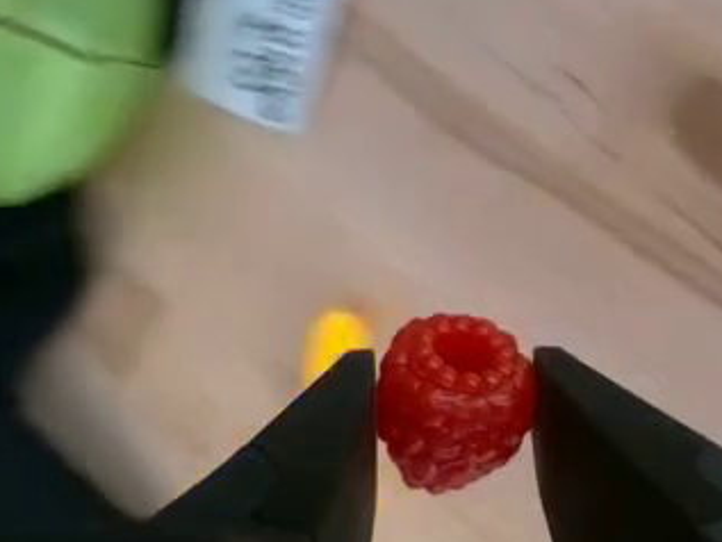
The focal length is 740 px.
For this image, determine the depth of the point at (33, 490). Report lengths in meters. About 0.212 meters
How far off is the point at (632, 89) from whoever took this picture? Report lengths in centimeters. About 15.1 centimeters
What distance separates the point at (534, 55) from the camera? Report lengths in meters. About 0.156 meters
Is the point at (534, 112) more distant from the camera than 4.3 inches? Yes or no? Yes
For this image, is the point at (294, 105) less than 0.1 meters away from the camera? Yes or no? No
